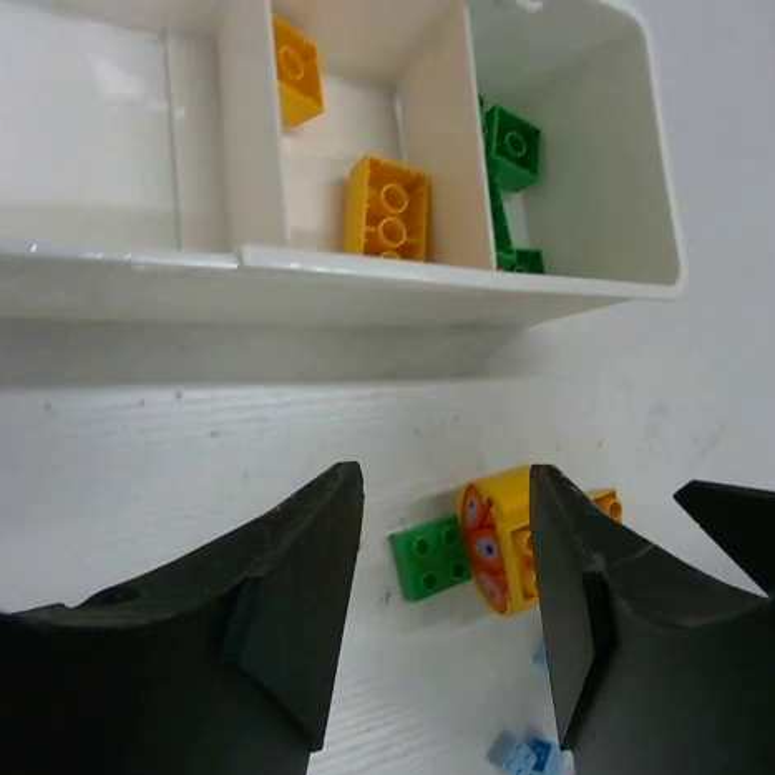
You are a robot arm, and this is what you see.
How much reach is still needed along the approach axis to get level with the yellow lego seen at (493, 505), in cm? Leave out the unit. 6.2
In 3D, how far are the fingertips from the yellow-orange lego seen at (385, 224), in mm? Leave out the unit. 173
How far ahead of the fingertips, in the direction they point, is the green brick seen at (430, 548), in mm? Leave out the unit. 53
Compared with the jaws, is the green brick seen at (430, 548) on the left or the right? left
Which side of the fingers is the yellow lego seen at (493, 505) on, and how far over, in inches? right 0.5
